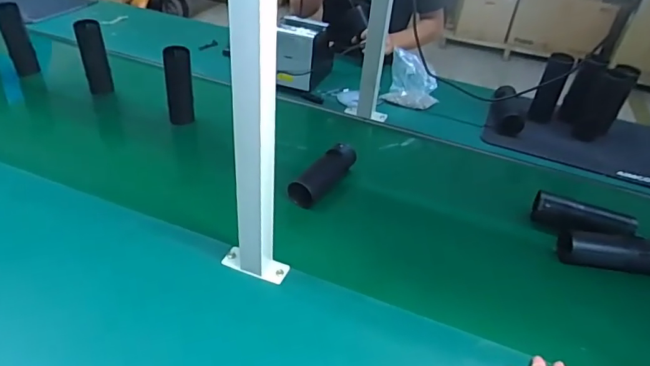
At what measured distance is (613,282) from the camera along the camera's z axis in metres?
0.749

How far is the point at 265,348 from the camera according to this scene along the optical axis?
2.075 ft

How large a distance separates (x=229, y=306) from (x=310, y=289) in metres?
0.121

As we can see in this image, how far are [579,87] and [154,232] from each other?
105.5cm

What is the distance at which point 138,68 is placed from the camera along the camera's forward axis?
44.24 inches

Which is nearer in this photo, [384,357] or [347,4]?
[384,357]

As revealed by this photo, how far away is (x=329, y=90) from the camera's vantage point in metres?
1.260

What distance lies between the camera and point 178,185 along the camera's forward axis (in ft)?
3.786

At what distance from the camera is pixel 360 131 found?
1206 millimetres

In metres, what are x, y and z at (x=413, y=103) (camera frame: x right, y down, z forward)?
(0.230, -0.204, 1.207)

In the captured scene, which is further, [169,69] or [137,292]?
[169,69]

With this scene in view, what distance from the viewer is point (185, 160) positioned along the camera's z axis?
3.694ft

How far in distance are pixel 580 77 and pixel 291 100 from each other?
0.733 m

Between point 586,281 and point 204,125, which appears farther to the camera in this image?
point 204,125

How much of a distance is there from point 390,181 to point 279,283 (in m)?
0.709

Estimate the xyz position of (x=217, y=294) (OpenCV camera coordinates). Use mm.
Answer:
(-160, 165, 692)

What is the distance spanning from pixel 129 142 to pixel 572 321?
1.085m

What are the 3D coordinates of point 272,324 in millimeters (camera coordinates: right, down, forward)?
(-72, 195, 642)

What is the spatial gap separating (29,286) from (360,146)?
0.805 metres

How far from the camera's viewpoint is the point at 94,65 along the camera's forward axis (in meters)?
1.128

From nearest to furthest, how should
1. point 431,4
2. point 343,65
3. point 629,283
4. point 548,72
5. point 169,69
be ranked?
1. point 629,283
2. point 169,69
3. point 548,72
4. point 343,65
5. point 431,4

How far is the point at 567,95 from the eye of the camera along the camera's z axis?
1.200 meters

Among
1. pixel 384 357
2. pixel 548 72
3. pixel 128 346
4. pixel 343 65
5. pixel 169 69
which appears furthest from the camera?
pixel 343 65
